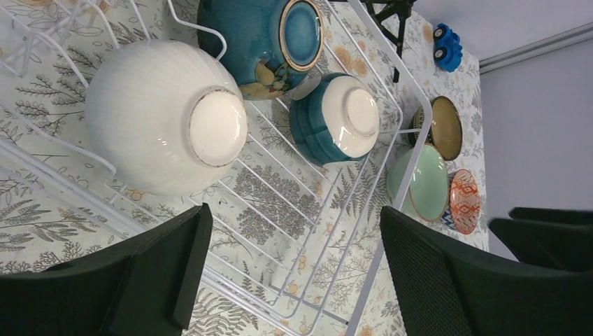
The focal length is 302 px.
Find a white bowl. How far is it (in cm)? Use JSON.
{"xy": [164, 126], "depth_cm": 18.4}
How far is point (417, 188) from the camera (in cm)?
51.0
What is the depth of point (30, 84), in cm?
23.2
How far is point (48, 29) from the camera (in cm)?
22.2
